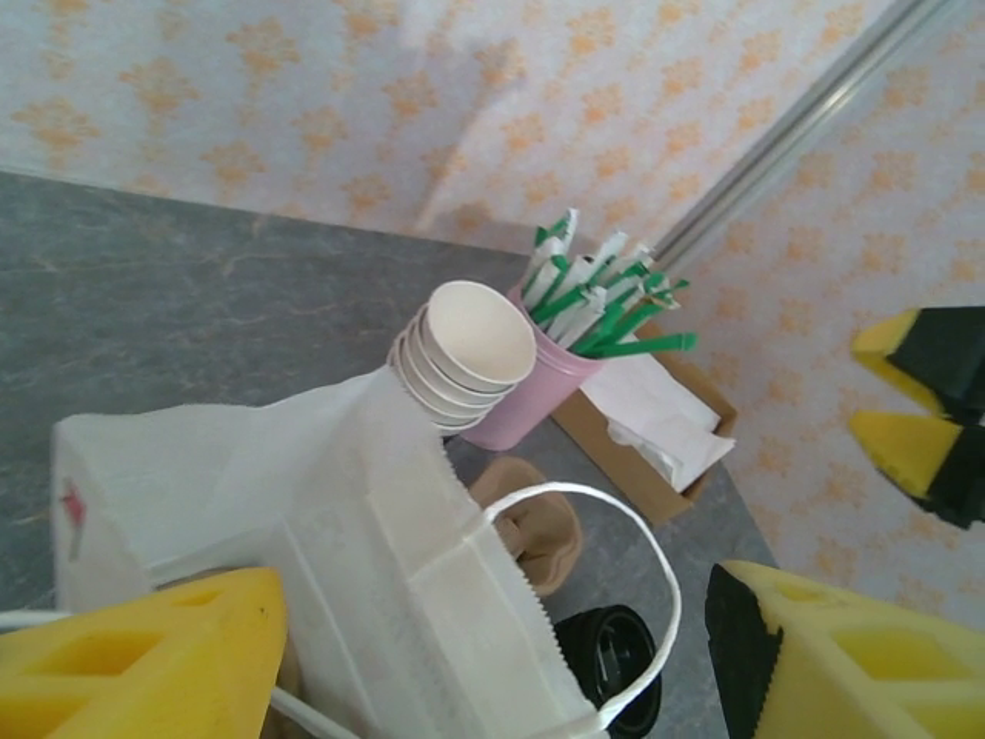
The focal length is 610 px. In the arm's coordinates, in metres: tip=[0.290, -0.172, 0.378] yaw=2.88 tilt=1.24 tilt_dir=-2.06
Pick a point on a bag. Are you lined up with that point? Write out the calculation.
Bag: at (422, 635)
Where the gripper would land if lowered vertically: below the image
Gap right in the image: about 0.065 m
Gap up in the image: about 0.047 m
Image right, in the arm's axes = (cos(yaw), sin(yaw)) = (cos(2.88), sin(2.88)) = (-0.966, 0.259)
Image up, in the arm's axes = (-sin(yaw), cos(yaw)) = (-0.259, -0.966)
Move = gap right * image right + gap up * image up = 0.065 * (-0.966, 0.259) + 0.047 * (-0.259, -0.966) = (-0.075, -0.029) m
Target = tip + move = (0.290, -0.172) + (-0.075, -0.029) = (0.215, -0.201) m
Distance to move = sqrt((-0.075)^2 + (-0.029)^2) = 0.080 m
Lined up (within 0.02 m)? 0.080 >= 0.02, so no
